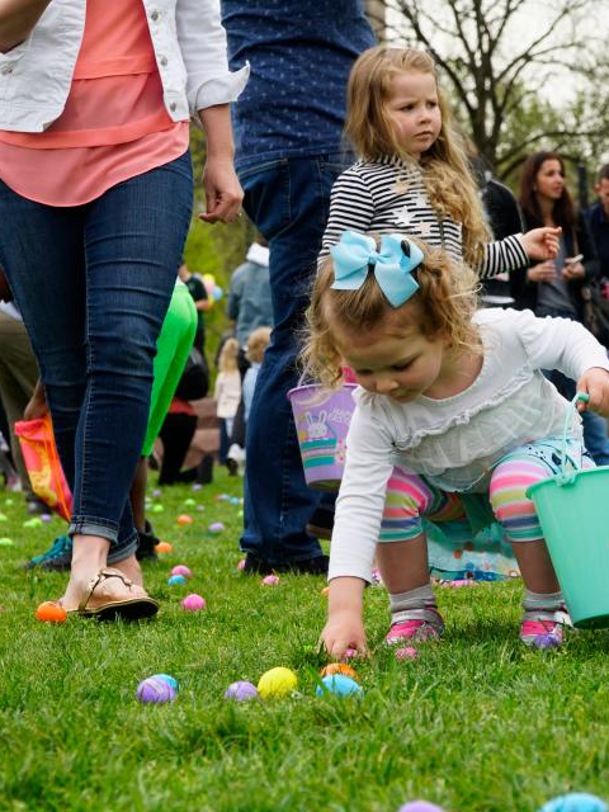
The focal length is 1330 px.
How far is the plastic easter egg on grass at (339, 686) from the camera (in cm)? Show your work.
Edge pixels: (317, 685), (363, 690)
Real size ≈ 8.3 cm
Apparent size = √((363 − 317)² + (690 − 685)²) = 46 px
Depth = focal length × real size / apparent size = 1330 × 8.3 / 46 = 240.0 cm
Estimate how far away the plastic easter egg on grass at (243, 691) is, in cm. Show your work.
Edge pixels: (224, 692), (257, 692)
Real size ≈ 6.2 cm
Apparent size = 257 − 224 = 33 px
Depth = focal length × real size / apparent size = 1330 × 6.2 / 33 = 249.9 cm
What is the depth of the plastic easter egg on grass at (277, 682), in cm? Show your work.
Edge pixels: (257, 682), (297, 682)
Real size ≈ 7.6 cm
Apparent size = 297 − 257 = 40 px
Depth = focal length × real size / apparent size = 1330 × 7.6 / 40 = 252.7 cm
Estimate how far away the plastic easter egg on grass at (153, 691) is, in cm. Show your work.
Edge pixels: (135, 691), (177, 691)
Real size ≈ 7.8 cm
Apparent size = 177 − 135 = 42 px
Depth = focal length × real size / apparent size = 1330 × 7.8 / 42 = 247.0 cm
